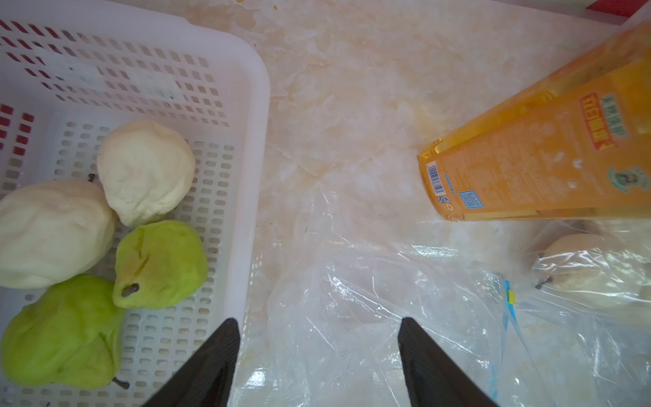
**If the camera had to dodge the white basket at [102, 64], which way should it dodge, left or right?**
right

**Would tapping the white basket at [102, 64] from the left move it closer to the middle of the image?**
yes

